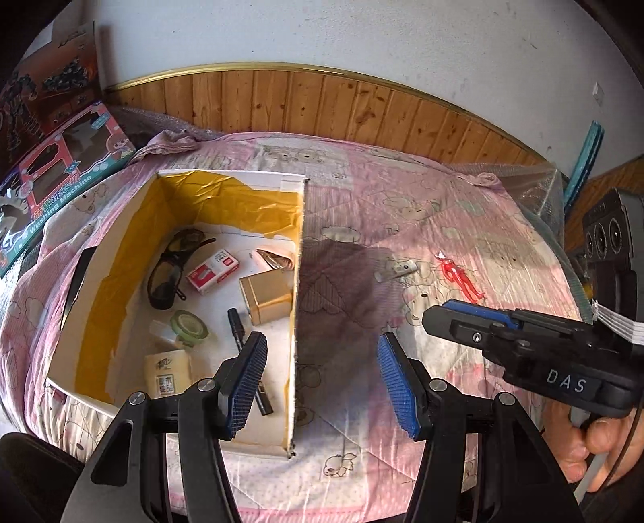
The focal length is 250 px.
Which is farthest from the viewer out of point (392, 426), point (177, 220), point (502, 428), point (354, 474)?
point (177, 220)

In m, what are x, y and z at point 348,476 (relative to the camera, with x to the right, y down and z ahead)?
(0.028, 0.219, 0.197)

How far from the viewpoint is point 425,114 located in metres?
0.57

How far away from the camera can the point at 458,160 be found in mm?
683

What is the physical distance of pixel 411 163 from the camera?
672mm

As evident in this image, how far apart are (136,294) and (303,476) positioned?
1.004 feet

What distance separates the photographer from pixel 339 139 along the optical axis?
0.65m

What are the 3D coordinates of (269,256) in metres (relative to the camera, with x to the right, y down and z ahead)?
(-0.074, -0.023, 0.341)

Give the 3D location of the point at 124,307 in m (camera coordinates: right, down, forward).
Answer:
(-0.250, 0.044, 0.237)

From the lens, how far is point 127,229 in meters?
0.24

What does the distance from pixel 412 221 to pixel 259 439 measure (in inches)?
18.18

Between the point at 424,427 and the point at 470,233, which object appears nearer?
the point at 424,427

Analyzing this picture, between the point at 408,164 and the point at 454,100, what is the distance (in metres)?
0.27

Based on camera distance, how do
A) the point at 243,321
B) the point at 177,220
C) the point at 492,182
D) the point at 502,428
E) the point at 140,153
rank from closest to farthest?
the point at 502,428 → the point at 243,321 → the point at 177,220 → the point at 140,153 → the point at 492,182

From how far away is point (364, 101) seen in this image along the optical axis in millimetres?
552

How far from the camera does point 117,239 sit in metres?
0.22

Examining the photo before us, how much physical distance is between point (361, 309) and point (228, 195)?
24.7 centimetres

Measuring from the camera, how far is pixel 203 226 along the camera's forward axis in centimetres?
36.3

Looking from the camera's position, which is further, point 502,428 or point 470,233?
point 470,233

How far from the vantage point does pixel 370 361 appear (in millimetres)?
290

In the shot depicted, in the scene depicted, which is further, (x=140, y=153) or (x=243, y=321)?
(x=140, y=153)

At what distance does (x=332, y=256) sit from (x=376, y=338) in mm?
145

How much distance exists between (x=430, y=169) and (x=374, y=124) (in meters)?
0.23
